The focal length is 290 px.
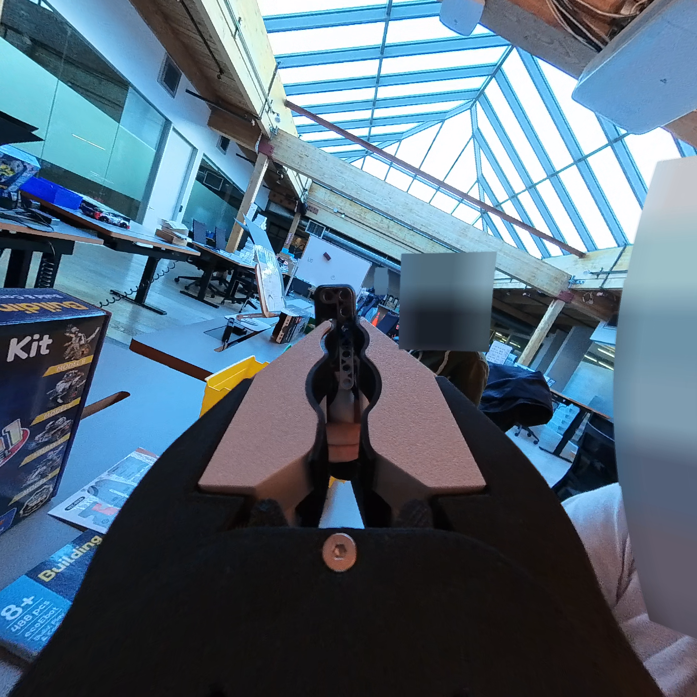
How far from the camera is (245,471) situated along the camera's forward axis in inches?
2.66

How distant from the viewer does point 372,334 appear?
0.390 ft

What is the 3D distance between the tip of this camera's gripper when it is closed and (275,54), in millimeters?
6916

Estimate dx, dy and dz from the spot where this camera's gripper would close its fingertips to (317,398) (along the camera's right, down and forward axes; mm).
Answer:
(-10, 32, -49)

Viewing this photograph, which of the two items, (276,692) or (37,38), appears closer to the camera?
(276,692)

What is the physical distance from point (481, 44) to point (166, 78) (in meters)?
4.79

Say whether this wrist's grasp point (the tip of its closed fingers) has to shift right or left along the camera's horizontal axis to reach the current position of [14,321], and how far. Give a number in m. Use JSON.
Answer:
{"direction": "left", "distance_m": 0.229}

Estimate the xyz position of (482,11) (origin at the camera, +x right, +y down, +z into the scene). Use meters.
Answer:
(0.789, -1.985, 1.720)

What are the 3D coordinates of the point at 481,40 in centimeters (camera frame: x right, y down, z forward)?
(188.4, -436.6, 414.0)

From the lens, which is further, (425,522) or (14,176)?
(14,176)

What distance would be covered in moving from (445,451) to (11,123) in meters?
2.02

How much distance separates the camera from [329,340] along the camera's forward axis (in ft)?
0.39

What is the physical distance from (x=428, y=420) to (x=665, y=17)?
223.9 cm

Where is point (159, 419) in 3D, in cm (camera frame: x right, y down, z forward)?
(-32.8, 12.4, 50.9)

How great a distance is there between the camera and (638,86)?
1517 millimetres

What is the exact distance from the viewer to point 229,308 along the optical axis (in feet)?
15.16

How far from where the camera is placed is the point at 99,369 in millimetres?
571

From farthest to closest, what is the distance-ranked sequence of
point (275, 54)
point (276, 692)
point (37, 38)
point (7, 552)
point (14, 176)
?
1. point (275, 54)
2. point (37, 38)
3. point (14, 176)
4. point (7, 552)
5. point (276, 692)

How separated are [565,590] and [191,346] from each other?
0.97 m

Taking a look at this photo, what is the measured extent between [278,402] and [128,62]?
627.3cm

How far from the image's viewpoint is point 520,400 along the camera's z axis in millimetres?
1122

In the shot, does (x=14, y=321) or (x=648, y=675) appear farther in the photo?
(x=14, y=321)

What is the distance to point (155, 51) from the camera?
4267 millimetres

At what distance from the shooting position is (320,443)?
0.07 m

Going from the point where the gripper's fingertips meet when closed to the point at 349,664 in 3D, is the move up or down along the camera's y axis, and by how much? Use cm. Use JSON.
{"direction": "down", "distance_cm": 5.7}

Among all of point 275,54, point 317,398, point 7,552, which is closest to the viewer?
point 317,398

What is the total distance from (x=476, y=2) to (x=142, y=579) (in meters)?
2.74
